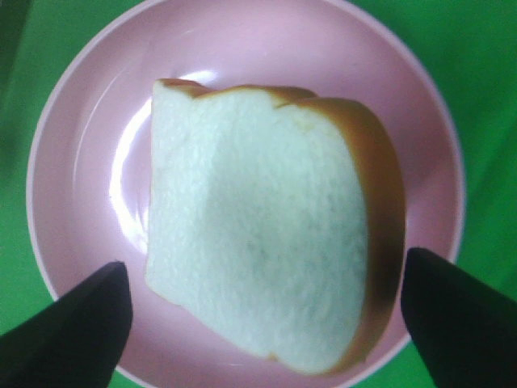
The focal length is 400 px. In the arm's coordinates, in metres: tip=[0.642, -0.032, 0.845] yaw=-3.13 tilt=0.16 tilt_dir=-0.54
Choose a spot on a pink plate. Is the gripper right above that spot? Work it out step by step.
Pink plate: at (89, 178)
Where the gripper would land: (280, 184)
Gap right in the picture ≈ -0.100 m
Gap up in the picture ≈ 0.004 m
Picture right, in the arm's axes = (cos(yaw), sin(yaw)) = (cos(-3.13), sin(-3.13)) = (-1.000, -0.012)
Picture up, in the arm's axes = (-sin(yaw), cos(yaw)) = (0.012, -1.000)
Move = gap right · picture right + gap up · picture up = -0.100 · (-1.000, -0.012) + 0.004 · (0.012, -1.000) = (0.100, -0.003) m
Goal = tip + move = (0.642, -0.032) + (0.100, -0.003) = (0.742, -0.035) m
Distance to move = √(0.100² + (-0.003)²) = 0.100 m
Lined up (within 0.02 m)? 0.100 ≥ 0.02, so no
